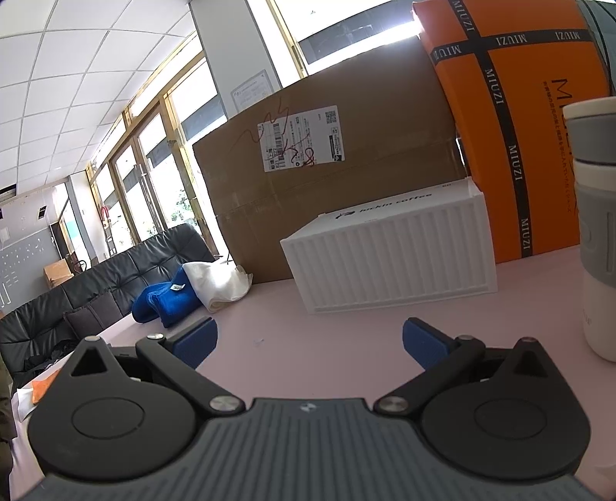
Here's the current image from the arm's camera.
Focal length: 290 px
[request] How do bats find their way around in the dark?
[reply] Many bats make high-pitched calls and listen for the echoes.
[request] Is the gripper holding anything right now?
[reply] No, nothing
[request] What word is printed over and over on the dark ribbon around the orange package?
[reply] MIUZI
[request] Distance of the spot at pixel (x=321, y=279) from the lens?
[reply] Close to 0.311 metres.
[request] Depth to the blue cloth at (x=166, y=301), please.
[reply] 0.446 metres from the camera.
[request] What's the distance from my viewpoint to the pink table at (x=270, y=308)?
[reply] The pink table at (x=270, y=308) sits about 0.392 metres away.
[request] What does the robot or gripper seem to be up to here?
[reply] It seems to be facing some items on a table with its jaws open, but the exact task isn't clear.
